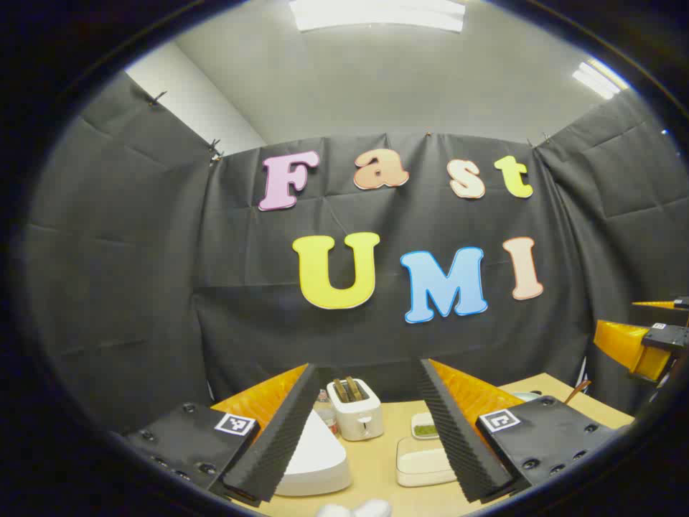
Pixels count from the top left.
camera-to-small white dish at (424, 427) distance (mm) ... 516
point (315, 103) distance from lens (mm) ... 1904
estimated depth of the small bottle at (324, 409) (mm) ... 541
